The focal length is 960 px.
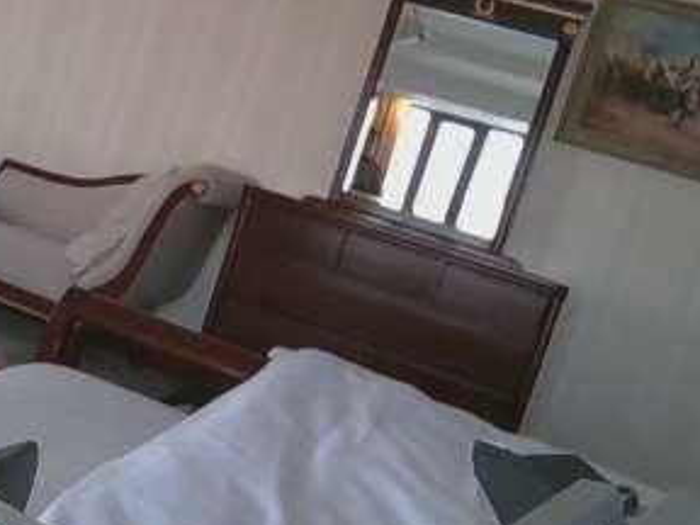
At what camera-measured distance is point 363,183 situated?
3743 mm

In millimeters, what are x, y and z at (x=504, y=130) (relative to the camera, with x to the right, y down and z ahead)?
(559, -494, 3671)

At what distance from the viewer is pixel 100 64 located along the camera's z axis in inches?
153.27

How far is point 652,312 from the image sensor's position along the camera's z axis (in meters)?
3.652

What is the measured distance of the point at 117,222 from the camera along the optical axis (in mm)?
3326

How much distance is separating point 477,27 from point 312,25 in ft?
2.077

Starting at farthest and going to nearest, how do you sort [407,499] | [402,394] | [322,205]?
1. [322,205]
2. [402,394]
3. [407,499]

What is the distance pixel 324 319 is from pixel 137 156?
1146 mm

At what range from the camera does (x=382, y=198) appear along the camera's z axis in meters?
3.739

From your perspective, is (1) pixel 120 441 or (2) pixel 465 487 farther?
(1) pixel 120 441

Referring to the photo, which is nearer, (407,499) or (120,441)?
(407,499)

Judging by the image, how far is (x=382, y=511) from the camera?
3.651 ft

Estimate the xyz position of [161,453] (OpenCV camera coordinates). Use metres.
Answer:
(-0.218, 0.220, 1.090)

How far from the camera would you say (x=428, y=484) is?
123.9 cm

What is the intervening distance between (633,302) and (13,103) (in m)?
2.602

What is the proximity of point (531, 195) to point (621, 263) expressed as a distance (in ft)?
1.315

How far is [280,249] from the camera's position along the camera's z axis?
11.038 ft

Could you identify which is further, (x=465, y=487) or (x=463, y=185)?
(x=463, y=185)

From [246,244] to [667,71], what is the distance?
163.3cm

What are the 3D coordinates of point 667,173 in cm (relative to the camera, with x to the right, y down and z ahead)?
(112.0, -32.1, 363.4)

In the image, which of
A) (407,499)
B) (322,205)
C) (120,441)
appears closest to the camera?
(407,499)

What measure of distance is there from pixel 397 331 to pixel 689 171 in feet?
4.010

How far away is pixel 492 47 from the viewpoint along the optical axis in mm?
3660
